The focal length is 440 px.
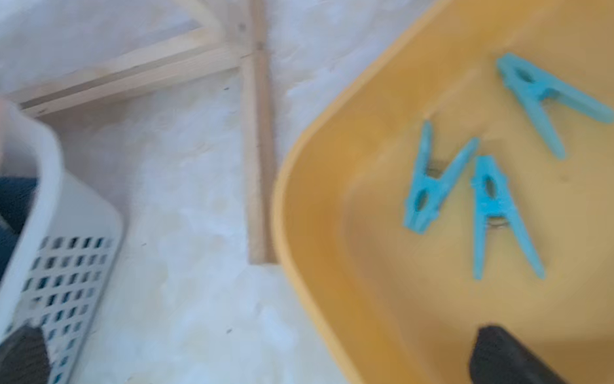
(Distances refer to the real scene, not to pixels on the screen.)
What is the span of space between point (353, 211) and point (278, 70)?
10.7 cm

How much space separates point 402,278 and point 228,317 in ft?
0.352

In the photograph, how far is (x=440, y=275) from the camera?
9.46 inches

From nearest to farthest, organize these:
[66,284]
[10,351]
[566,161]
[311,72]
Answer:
[10,351]
[566,161]
[66,284]
[311,72]

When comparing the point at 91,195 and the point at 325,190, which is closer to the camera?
the point at 325,190

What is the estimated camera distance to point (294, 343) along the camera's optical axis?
0.867 ft

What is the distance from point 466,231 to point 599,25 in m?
0.120

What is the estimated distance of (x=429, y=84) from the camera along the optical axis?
23.6 cm

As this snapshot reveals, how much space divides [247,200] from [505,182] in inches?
5.38

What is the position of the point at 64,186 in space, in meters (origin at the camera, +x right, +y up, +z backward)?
(-0.136, 0.003, -0.235)

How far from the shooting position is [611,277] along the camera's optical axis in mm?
219

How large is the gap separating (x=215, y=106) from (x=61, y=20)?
215mm

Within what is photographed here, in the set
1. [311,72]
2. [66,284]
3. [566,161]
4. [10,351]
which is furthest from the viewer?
[311,72]

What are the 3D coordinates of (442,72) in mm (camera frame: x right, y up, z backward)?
(71, 60, -235)

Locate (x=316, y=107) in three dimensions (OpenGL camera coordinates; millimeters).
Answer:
(5, 52, -283)

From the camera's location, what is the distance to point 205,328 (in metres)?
0.284

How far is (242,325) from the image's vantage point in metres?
0.276

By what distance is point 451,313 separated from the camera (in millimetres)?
237

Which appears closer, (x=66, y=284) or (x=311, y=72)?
(x=66, y=284)

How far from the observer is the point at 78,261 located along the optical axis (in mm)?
261

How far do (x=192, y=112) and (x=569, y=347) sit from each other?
250 mm

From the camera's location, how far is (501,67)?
0.237 m

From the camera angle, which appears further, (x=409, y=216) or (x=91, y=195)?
(x=91, y=195)
